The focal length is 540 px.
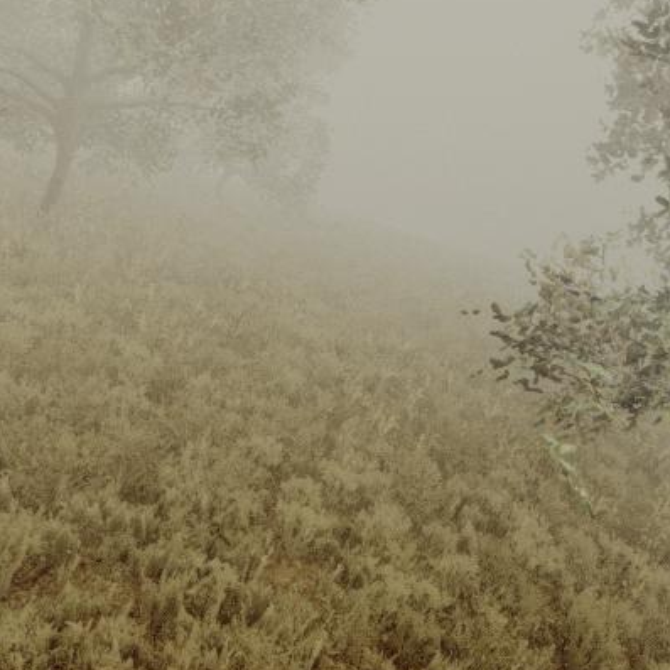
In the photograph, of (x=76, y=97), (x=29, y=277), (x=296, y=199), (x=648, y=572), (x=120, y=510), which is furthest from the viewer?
(x=296, y=199)

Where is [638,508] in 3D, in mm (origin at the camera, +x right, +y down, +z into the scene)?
(4554, 2566, 8023)

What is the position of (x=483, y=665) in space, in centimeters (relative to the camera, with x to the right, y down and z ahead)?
(123, 267, 459)

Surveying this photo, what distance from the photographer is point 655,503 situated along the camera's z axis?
7842mm

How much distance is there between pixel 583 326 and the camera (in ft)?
22.1

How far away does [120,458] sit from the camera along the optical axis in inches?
229

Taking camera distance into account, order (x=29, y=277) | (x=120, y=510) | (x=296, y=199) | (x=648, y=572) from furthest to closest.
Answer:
(x=296, y=199) > (x=29, y=277) > (x=648, y=572) > (x=120, y=510)

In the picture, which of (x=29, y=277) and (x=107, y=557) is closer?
(x=107, y=557)

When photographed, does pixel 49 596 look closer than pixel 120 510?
Yes

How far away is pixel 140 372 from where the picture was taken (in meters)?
6.96

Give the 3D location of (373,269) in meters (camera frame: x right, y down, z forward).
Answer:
(1.57, -2.66, 21.03)

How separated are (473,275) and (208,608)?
25183 millimetres

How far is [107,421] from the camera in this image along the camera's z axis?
20.2 feet

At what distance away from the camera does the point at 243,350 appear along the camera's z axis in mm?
9625

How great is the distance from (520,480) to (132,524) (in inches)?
195

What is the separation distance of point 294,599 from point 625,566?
404 centimetres

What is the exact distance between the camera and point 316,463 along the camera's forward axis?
264 inches

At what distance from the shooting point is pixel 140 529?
5171 mm

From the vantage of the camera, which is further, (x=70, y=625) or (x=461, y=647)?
(x=461, y=647)

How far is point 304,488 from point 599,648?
10.6 ft

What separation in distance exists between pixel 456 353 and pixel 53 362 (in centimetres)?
788

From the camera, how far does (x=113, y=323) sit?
8569 mm

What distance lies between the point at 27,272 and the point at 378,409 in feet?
20.9
